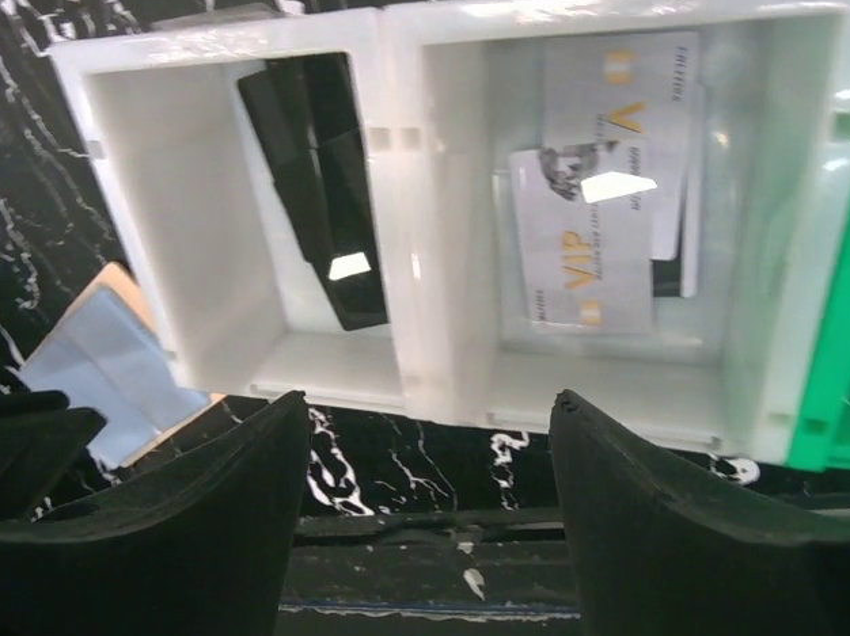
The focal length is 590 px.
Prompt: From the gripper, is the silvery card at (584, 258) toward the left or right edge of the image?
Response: right

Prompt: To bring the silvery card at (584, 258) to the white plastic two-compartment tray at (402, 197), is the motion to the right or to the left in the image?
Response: left

